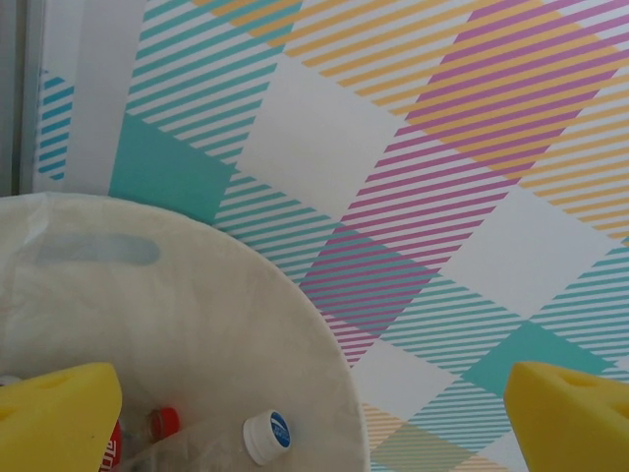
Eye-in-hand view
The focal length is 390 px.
Distance of the white-capped bottle seen at <267, 436> from the lens? [centimetres] A rough figure will do. About 26cm
Quick sanity check: the bin seen at <226, 324> more than 20cm out from the camera? Return a boolean. True
Now determine: pixel <180, 88> or pixel <611, 423>, which is farther from the camera? Pixel <180, 88>
which of pixel <416, 241> and pixel <195, 43> does the camera see from farther away Pixel <416, 241>
Give me the range from the camera to pixel <290, 335>. [centimetres] A rough figure will do. About 28cm
what is distance of pixel <515, 257> to the camera
[centimetres] A rough figure will do. About 28cm
60cm — is pixel <186, 192> closer than that to the camera? Return a boolean. True
Give an estimate of the distance between pixel <195, 43> and the white-capped bottle seen at <267, 436>. [centimetres] A rough figure will do. About 26cm
